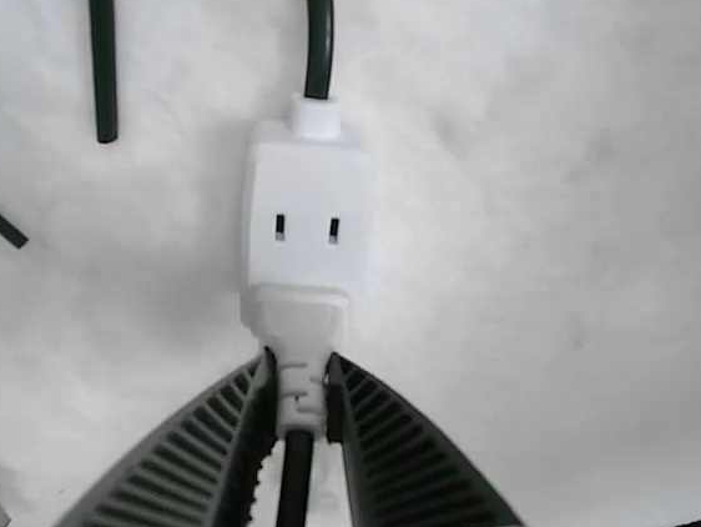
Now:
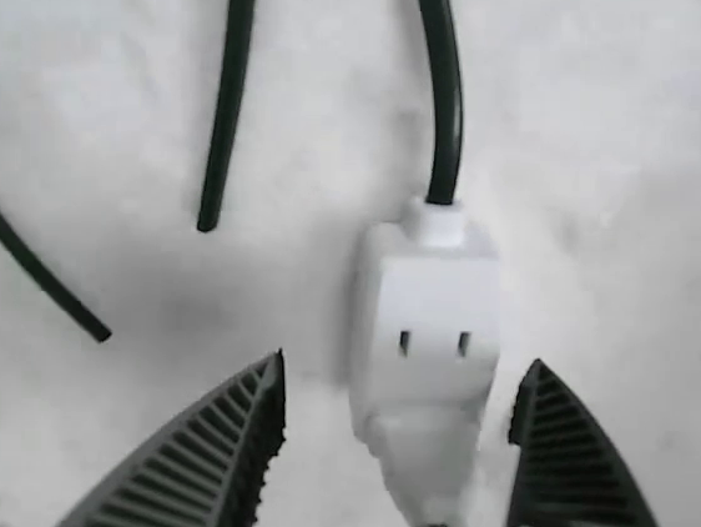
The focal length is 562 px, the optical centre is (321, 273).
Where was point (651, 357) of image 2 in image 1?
[557, 252]
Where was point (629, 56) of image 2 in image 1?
out of view
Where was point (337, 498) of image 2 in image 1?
hidden
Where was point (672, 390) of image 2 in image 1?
[585, 285]
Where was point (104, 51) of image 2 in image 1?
out of view
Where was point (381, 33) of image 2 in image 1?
out of view
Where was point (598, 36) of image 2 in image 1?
out of view
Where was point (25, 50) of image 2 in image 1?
out of view
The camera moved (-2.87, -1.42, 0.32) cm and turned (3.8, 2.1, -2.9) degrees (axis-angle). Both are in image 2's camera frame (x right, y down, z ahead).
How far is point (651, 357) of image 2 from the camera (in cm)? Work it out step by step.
Match in image 1: (557, 252)
Lens distortion: small
Without the rotation = (557, 252) rotated by (-3.8, -2.1, 2.9) degrees = (533, 301)
Shift in x = 533 - 651 = -118 px
Pixels from centre = 533 - 321 = 212 px
Depth = (focal length * move right - pixels from centre * move ahead) / shift = (562 * (-2.87) - 212 * 0.32) / (-118) = (-1612.94 - 67.84) / (-118) = -1680.78 / (-118) = 14.2 cm
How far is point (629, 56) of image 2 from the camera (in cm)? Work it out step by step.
Match in image 1: out of view, so can't triangulate
Depth ≈ 10.6 cm
